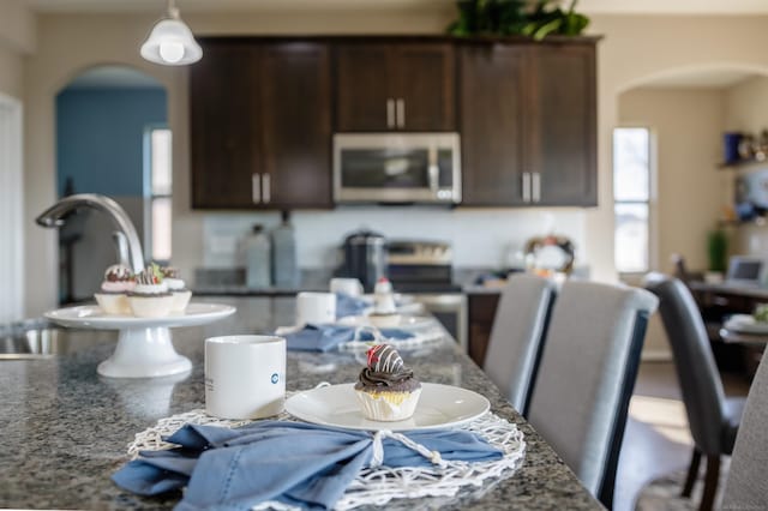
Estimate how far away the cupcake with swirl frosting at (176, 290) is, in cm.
127.8
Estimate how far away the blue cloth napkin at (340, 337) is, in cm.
151.5
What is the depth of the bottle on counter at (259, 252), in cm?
430.5
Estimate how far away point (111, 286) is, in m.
1.24
